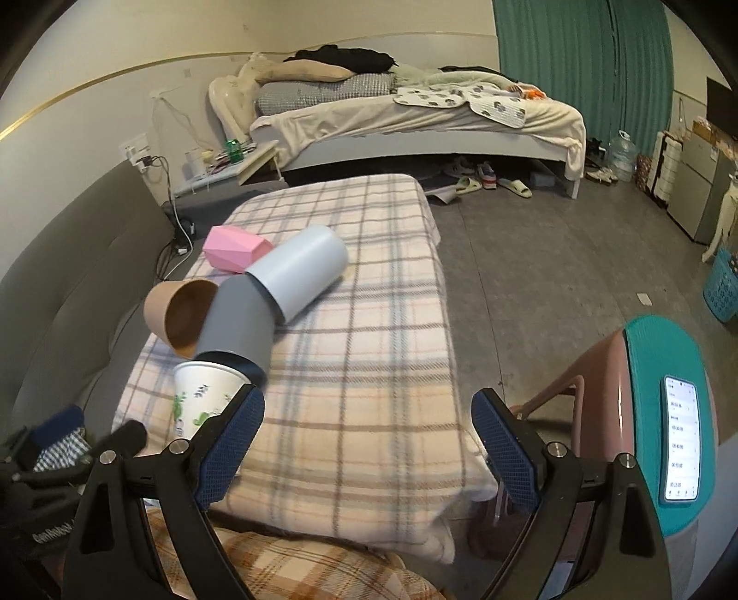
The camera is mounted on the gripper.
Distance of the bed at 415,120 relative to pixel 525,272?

0.951m.

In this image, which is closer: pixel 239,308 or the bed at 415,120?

Pixel 239,308.

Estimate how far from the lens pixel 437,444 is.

0.191m.

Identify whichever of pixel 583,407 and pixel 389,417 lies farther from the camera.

Pixel 583,407.

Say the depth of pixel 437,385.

0.225m.

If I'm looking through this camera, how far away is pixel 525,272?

1.006m.

